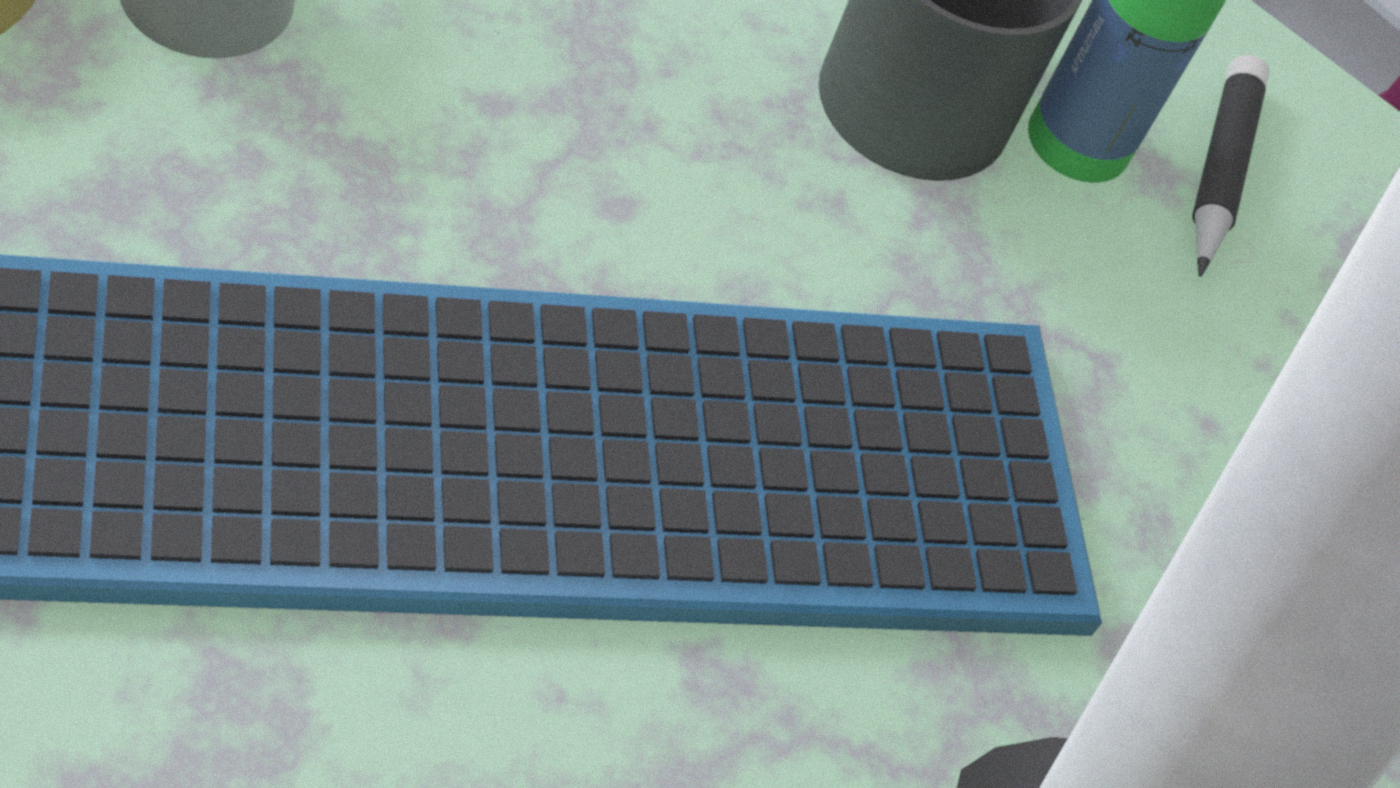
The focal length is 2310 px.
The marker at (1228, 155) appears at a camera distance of 96.0 cm.
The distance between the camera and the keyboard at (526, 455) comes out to 79.5 cm.
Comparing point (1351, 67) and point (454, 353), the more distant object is point (1351, 67).
